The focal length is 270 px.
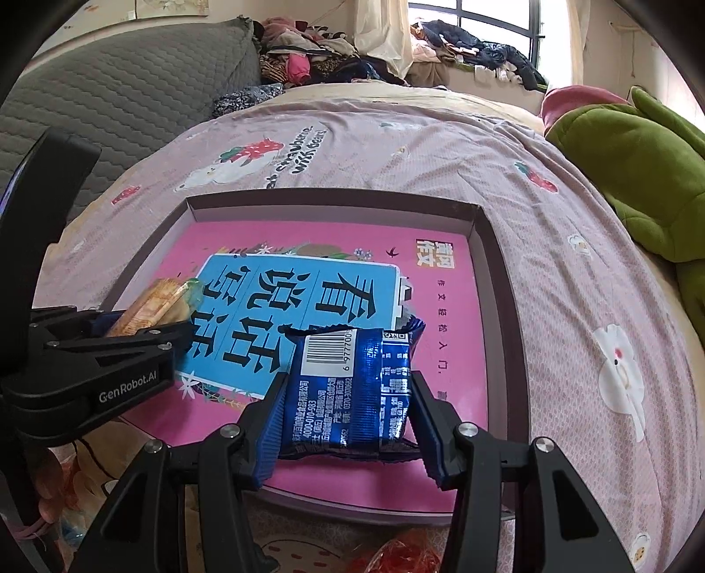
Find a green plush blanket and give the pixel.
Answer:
[630,176]

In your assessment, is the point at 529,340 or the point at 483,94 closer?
the point at 529,340

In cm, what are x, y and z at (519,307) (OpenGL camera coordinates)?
(12.4, 0.1, -17.1)

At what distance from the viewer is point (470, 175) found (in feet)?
0.94

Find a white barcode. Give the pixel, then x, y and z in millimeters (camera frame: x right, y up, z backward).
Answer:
[329, 353], at (-8, -18, -107)

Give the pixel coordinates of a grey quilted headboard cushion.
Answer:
(132, 88)

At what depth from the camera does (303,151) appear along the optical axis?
34.1 centimetres

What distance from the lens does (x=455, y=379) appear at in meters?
0.14

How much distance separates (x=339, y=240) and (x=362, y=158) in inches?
6.96

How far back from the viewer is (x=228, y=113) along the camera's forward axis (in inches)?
30.21

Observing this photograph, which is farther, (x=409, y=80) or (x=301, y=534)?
(x=409, y=80)

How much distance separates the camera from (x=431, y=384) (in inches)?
5.55

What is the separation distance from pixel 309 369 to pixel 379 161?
30.3 cm

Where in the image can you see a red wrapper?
(406,553)

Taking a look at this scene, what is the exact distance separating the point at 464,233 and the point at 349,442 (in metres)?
0.19

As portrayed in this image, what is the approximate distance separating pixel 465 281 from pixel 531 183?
0.24 m

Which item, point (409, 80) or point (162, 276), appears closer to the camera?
point (162, 276)

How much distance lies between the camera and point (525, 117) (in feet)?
2.31

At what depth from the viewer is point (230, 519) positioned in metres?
0.04

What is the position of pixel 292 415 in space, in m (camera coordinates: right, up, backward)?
(-0.021, -0.040, -0.094)

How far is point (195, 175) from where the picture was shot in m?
0.33
